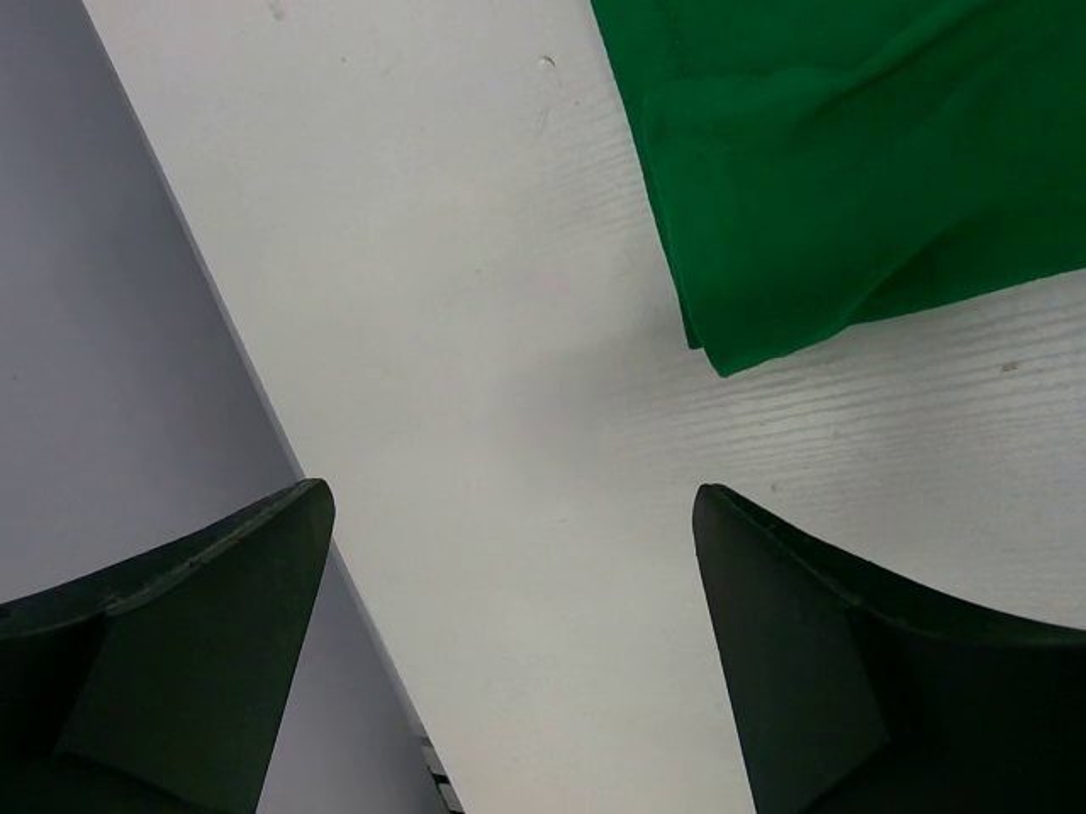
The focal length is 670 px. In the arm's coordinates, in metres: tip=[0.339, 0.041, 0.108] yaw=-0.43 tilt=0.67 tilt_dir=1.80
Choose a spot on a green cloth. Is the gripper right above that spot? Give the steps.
Green cloth: at (857, 160)
Going straight down, the gripper lands at: (640, 380)
Error right in the picture ≈ 0.059 m
Error up in the picture ≈ 0.071 m
Picture right, in the arm's axes = (cos(yaw), sin(yaw)) = (cos(-0.43), sin(-0.43)) = (0.909, -0.417)
Picture up, in the arm's axes = (-sin(yaw), cos(yaw)) = (0.417, 0.909)
Move = error right * picture right + error up * picture up = 0.059 * (0.909, -0.417) + 0.071 * (0.417, 0.909) = (0.083, 0.040) m
Goal = tip + move = (0.339, 0.041) + (0.083, 0.040) = (0.422, 0.081) m
Distance to move = sqrt(0.083^2 + 0.040^2) = 0.092 m
Lined up (within 0.02 m)? 0.092 >= 0.02, so no
